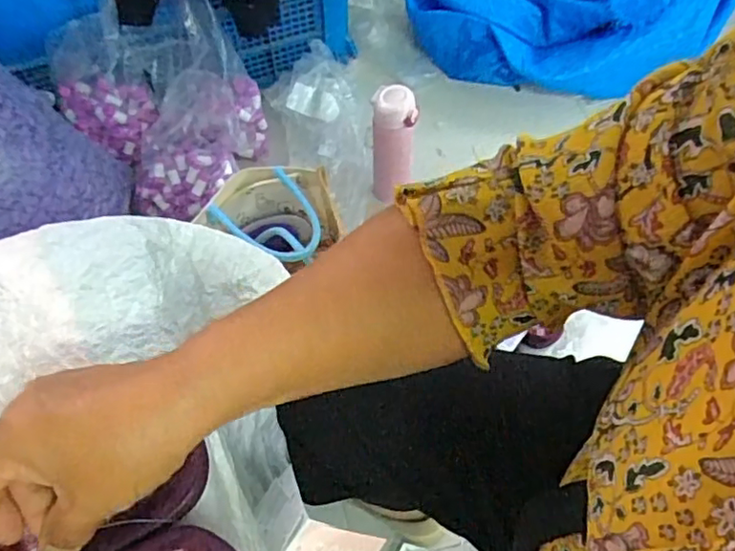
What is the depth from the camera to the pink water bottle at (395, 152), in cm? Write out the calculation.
Edges: (391, 84), (391, 203)
Real size parallel to the image plane ≈ 19.0 cm
Apparent size = 203 − 84 = 119 px
Focal length ≈ 610 px
Distance from the camera = focal length × real size ÷ apparent size = 610 × 19.0 ÷ 119 = 97.4 cm
